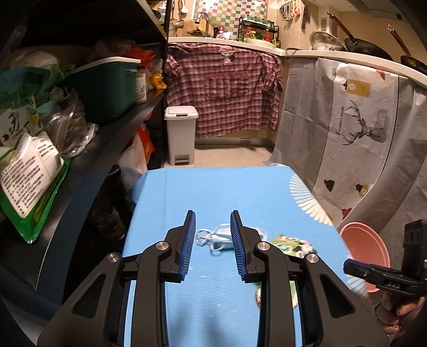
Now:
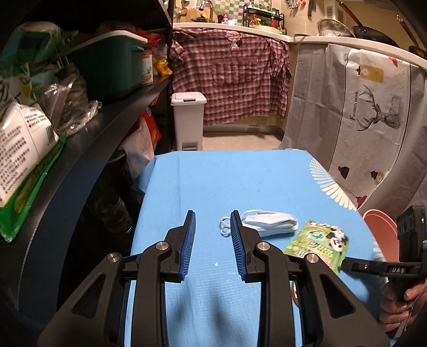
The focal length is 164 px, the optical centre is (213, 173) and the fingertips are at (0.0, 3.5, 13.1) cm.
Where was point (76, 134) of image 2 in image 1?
[77, 156]
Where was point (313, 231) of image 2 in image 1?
[281, 244]
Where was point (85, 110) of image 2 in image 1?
[84, 134]
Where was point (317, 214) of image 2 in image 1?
[290, 228]
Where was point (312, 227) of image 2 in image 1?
[281, 240]
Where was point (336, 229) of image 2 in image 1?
[304, 244]
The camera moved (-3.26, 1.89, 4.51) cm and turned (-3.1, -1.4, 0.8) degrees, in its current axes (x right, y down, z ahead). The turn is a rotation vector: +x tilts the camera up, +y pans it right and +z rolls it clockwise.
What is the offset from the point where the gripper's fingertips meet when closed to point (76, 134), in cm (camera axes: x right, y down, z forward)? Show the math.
Same point in image 1: (77, 156)
Lens distortion: too large to triangulate
Estimated depth ≈ 16.4 cm
Right of the camera ≈ -19.1 cm
Down from the camera ≈ -5.5 cm
From the fingertips = (right, down, depth) - fingertips = (-19.1, -5.5, 16.4) - (0.0, 3.5, 13.1) = (-19.1, -9.0, 3.3) cm
Would closing now pinch that exact spot? no
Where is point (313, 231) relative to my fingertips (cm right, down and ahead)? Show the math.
Same point in image 1: (281, 244)
Lens distortion: too large to triangulate
Estimated depth ≈ 22.6 cm
Right of the camera ≈ 16.8 cm
Down from the camera ≈ 9.7 cm
From the fingertips = (right, down, depth) - fingertips = (16.8, 9.7, 22.6) - (0.0, 3.5, 13.1) = (16.8, 6.2, 9.5) cm
Would closing now pinch that exact spot? no
